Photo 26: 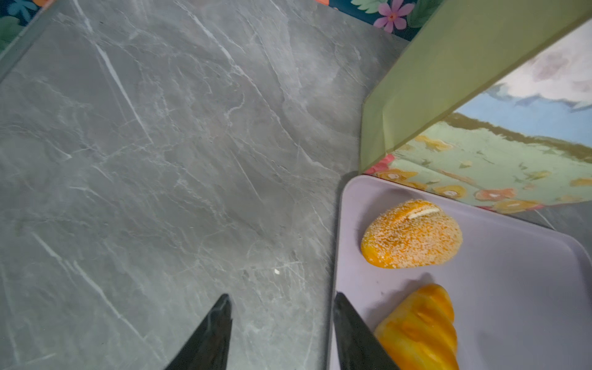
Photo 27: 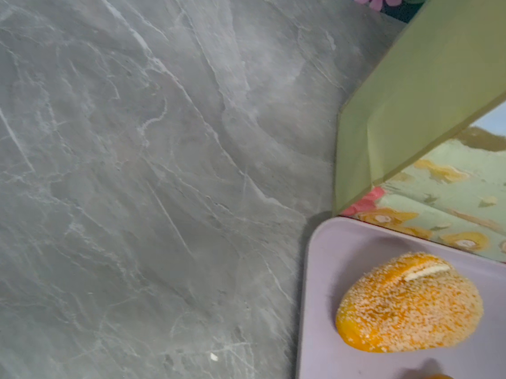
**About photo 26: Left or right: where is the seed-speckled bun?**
right

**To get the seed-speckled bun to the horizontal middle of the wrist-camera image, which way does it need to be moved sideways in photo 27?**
left

